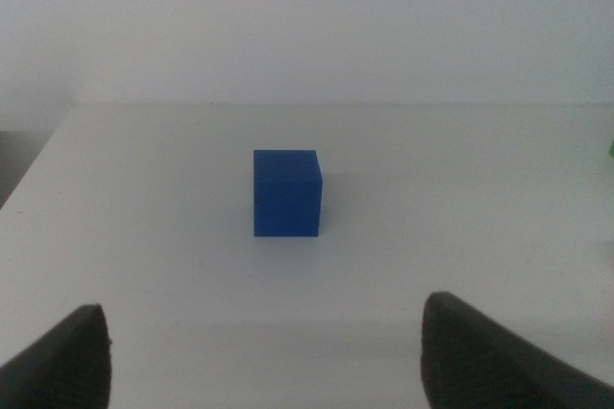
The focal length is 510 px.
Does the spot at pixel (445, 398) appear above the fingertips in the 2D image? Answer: No.
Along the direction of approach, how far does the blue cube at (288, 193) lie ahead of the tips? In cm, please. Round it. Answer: Looks like 25 cm.
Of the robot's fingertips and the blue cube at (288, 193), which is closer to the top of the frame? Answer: The blue cube at (288, 193) is nearer the top of the frame than the robot's fingertips.
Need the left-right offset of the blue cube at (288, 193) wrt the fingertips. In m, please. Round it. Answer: 0.02 m right or so.
